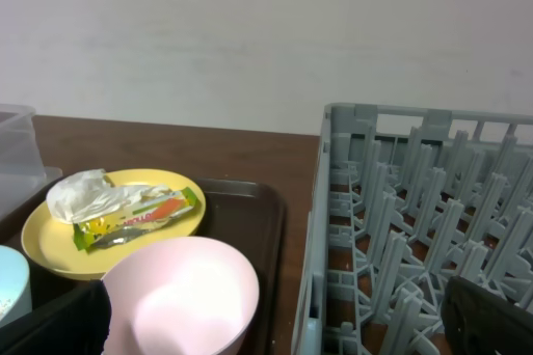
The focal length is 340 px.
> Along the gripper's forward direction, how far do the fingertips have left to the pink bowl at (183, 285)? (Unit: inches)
about 6.1 inches
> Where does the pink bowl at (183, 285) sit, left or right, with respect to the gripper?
left
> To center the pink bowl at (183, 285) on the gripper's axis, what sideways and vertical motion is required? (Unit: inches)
left 2.9 inches, down 5.0 inches
